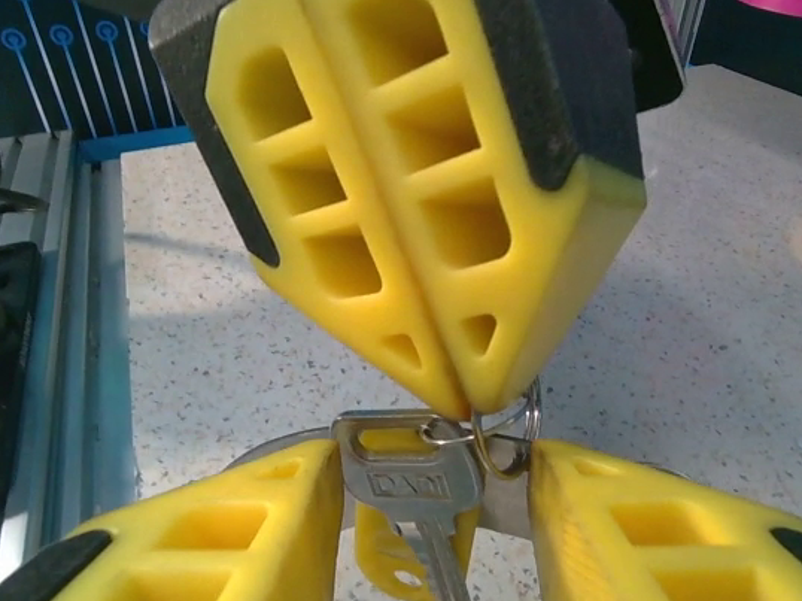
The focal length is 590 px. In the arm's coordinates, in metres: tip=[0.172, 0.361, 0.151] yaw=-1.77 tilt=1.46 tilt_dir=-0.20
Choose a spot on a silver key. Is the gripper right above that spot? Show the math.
Silver key: at (412, 486)
Going straight down, the gripper lands at: (434, 470)
Error right in the image ~ -0.003 m
Error up in the image ~ -0.001 m
Image right, in the arm's axes = (cos(yaw), sin(yaw)) = (cos(-1.77), sin(-1.77)) = (-0.198, -0.980)
Image up, in the arm's axes = (-sin(yaw), cos(yaw)) = (0.980, -0.198)
Move = error right * image right + error up * image up = -0.003 * (-0.198, -0.980) + (-0.001) * (0.980, -0.198) = (0.000, 0.003) m
Target = tip + move = (0.172, 0.361) + (0.000, 0.003) = (0.172, 0.364) m
Distance to move = sqrt(0.000**2 + 0.003**2) = 0.003 m
Lined up (within 0.02 m)? 0.003 < 0.02, so yes
